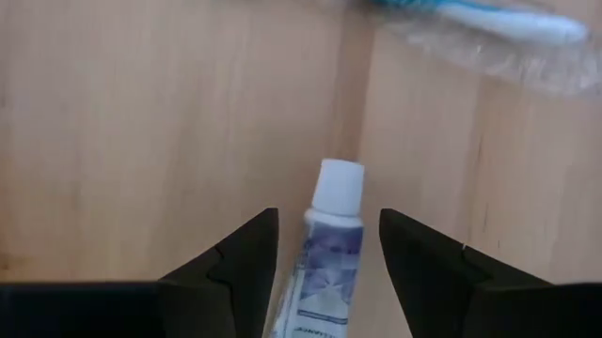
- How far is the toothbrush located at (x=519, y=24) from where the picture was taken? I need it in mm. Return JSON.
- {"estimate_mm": 115}
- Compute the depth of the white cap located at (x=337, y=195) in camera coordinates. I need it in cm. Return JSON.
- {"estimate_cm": 10.8}
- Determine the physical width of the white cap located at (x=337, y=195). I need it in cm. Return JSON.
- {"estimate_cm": 1.6}
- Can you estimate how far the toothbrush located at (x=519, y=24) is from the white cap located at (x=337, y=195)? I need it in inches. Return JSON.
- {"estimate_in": 3.8}
